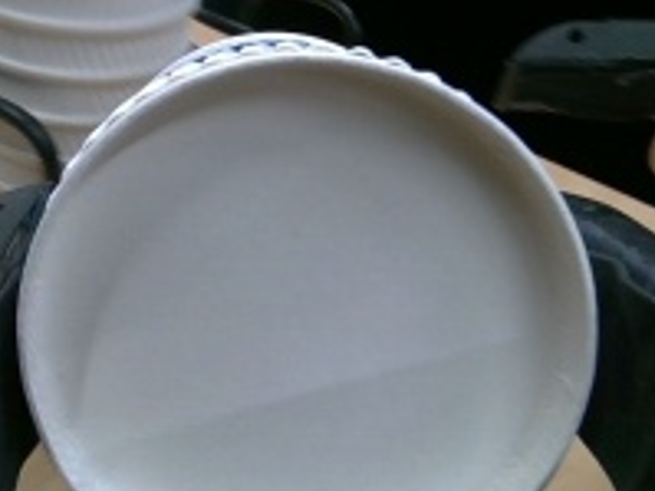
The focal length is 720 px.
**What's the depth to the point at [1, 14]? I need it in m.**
0.194 m.

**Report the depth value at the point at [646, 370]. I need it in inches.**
3.3 in.

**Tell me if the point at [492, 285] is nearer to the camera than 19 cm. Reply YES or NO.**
YES.

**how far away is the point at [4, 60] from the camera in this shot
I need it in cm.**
20.3 cm.

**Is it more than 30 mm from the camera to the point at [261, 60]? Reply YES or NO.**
YES.

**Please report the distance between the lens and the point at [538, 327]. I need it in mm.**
87 mm.

